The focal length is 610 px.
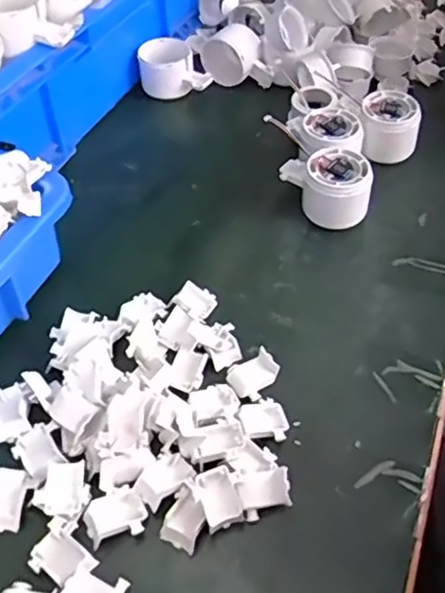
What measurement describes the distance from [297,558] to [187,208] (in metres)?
0.305

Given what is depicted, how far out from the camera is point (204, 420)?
404 millimetres

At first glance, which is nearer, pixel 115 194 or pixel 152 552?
pixel 152 552

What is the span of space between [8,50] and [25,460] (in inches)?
12.40

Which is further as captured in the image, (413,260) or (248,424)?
(413,260)

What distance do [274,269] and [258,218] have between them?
65mm

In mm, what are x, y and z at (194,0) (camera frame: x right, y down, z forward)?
(-36, -370, 730)

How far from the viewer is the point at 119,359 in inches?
17.56

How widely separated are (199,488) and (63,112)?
366 millimetres

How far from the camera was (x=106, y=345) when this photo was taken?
1.452 ft

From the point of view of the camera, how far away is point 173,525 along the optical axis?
1.236 feet

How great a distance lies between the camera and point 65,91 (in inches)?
21.88

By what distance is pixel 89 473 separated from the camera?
400 millimetres

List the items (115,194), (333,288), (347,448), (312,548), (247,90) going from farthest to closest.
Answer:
(247,90)
(115,194)
(333,288)
(347,448)
(312,548)

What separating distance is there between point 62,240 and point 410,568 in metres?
0.364

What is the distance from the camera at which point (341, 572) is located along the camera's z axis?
0.360 m

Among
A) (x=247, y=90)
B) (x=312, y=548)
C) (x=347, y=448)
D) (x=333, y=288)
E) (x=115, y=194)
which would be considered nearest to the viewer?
(x=312, y=548)

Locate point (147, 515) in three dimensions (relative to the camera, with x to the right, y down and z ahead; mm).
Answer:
(-43, 126, 384)

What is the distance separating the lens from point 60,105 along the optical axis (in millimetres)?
555

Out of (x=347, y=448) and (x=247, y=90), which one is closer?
(x=347, y=448)

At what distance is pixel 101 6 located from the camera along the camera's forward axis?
21.83 inches

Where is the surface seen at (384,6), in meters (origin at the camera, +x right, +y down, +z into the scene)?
(0.193, -0.346, 0.681)

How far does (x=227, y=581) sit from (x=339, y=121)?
0.386 meters
